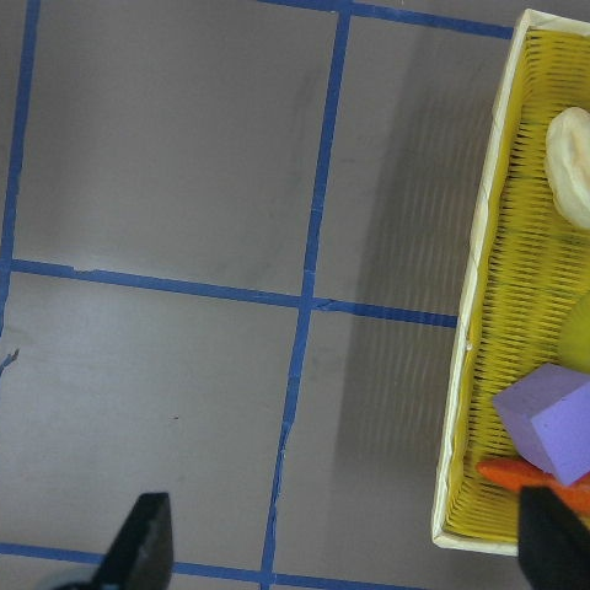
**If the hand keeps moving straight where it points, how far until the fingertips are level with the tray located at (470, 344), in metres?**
Roughly 0.255 m ahead of the tips.

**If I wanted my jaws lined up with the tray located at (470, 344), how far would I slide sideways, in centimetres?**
Should be 11.2 cm to the right.

